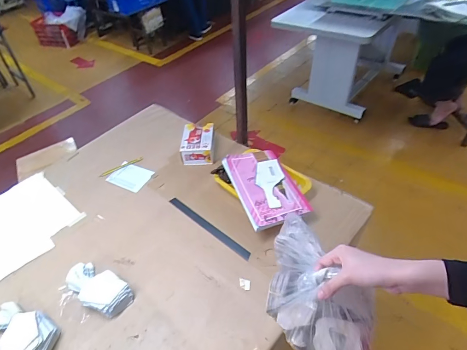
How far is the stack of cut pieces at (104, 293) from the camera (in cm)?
79.6
